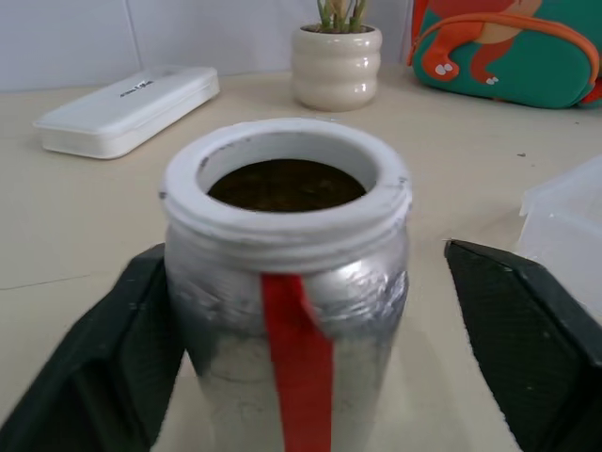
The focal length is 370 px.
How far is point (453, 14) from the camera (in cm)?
45.1
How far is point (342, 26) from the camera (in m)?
0.40
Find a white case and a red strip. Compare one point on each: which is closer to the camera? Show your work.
White case: pixel (103, 124), depth ≈ 31.3 cm
Red strip: pixel (302, 350), depth ≈ 6.2 cm
Compare the depths: 6.2 < 31.3
Closer to the camera: red strip
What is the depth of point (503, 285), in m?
0.07
